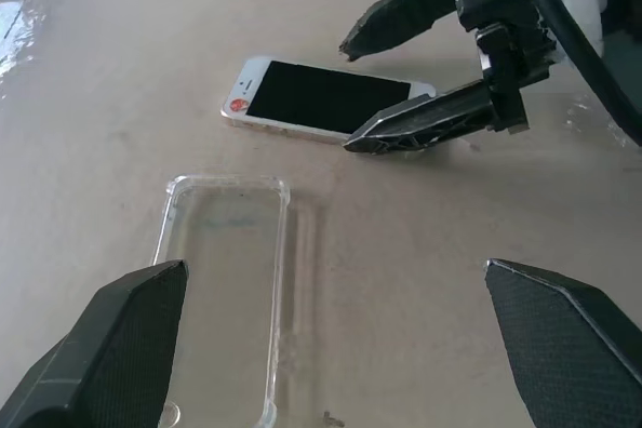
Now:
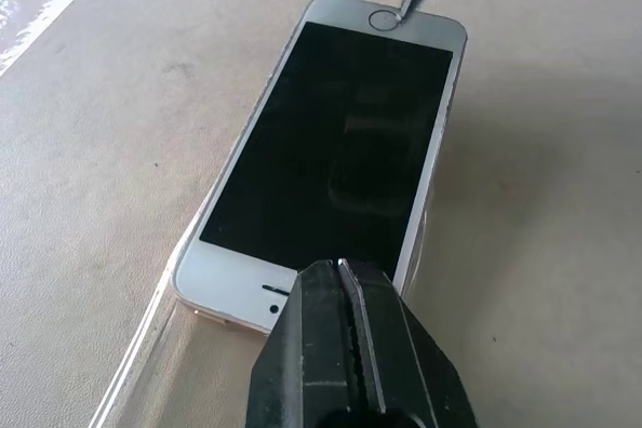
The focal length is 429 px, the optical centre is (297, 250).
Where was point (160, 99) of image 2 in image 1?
[119, 166]
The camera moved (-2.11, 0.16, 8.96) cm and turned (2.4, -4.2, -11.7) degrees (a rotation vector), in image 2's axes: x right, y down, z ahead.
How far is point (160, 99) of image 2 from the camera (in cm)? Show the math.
Same point in image 1: (119, 166)
Lens distortion: small
Without the rotation = (119, 166) rotated by (-2.4, 4.2, 11.7) degrees = (174, 156)
Shift in y = 156 − 99 = 57 px
Pixels from centre = 156 − 250 = -94 px
Depth = (focal length × move down − pixels from centre × move ahead) / shift = (429 × 0.16 − (-94) × 8.96) / 57 = (68.64 − (-842.24)) / 57 = 910.88 / 57 = 16.0 cm
